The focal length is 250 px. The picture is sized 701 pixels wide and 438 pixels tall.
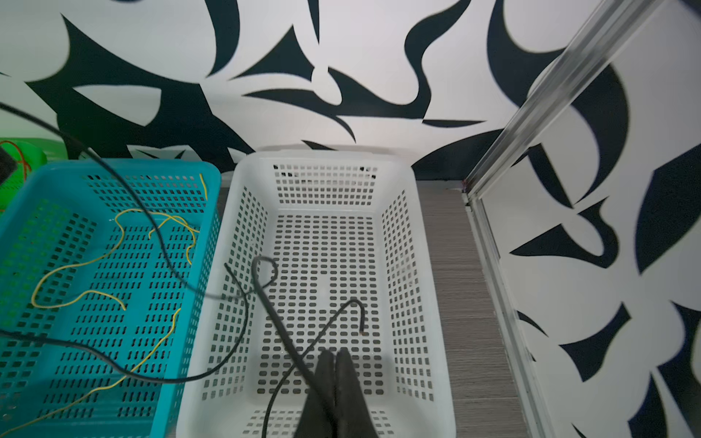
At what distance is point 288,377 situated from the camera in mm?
325

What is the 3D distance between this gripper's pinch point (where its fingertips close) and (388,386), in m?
0.281

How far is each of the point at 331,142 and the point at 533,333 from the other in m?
0.441

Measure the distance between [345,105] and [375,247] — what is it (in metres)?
0.214

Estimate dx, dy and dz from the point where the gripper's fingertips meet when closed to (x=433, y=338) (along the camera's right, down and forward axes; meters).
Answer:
(0.103, 0.067, 0.167)

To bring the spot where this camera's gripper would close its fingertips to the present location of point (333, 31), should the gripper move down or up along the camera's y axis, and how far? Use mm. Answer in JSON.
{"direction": "up", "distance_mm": 255}

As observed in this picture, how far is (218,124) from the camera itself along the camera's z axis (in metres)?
0.387

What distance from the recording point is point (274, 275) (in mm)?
384

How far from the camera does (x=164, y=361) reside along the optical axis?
33.1 cm

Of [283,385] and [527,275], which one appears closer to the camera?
[283,385]

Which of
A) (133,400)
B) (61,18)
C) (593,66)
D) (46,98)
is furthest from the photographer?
(46,98)

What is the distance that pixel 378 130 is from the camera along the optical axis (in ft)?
1.323

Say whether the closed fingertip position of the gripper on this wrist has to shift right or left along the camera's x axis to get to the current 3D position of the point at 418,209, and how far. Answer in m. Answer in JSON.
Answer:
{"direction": "right", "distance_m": 0.109}

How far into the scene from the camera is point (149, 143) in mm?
412

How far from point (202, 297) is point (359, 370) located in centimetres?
21.8

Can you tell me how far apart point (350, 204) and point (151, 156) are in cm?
36.3

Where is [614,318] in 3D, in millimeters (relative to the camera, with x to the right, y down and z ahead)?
(323, 106, 285)

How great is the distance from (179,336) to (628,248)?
0.493 meters

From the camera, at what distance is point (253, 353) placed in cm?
33.6

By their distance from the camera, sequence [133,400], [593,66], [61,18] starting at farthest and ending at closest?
1. [133,400]
2. [593,66]
3. [61,18]

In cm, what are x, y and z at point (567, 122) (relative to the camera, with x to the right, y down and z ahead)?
(31.5, -12.6, 33.6)

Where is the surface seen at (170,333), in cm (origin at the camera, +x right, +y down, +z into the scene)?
(-23.6, 14.8, 34.6)

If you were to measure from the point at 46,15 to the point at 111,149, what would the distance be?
0.195m

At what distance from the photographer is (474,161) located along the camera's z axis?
467 mm

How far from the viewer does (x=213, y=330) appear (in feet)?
0.875

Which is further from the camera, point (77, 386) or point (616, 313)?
point (77, 386)

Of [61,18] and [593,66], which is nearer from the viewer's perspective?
[61,18]
